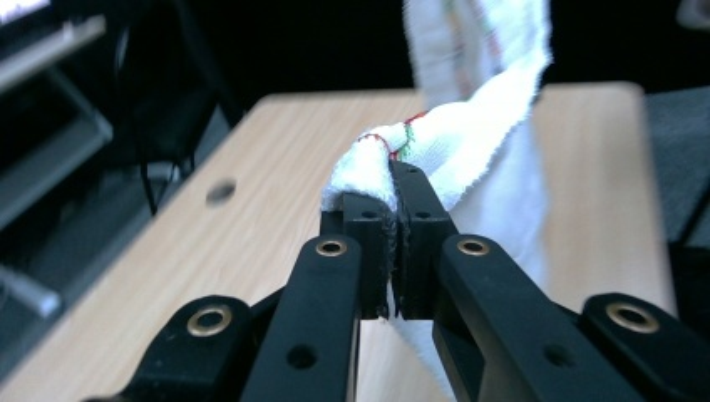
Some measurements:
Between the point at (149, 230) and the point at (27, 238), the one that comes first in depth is the point at (149, 230).
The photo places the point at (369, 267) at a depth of 8.8 cm.
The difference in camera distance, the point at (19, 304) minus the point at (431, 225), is 137.5 cm.
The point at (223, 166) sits 53.6 cm from the camera.
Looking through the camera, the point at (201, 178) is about 53.0 cm away.
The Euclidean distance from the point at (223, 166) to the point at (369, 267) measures 49.5 cm.
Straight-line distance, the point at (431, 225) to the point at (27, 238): 233.5 cm.
